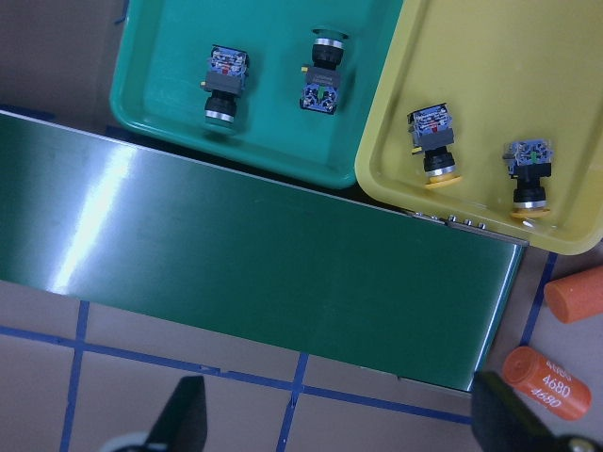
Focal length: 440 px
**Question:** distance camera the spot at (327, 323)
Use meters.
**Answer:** ~0.405 m

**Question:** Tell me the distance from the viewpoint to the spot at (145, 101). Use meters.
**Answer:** ~0.438 m

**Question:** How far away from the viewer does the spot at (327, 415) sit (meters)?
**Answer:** ~0.503 m

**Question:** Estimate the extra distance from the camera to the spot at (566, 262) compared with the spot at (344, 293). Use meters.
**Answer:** ~0.074 m

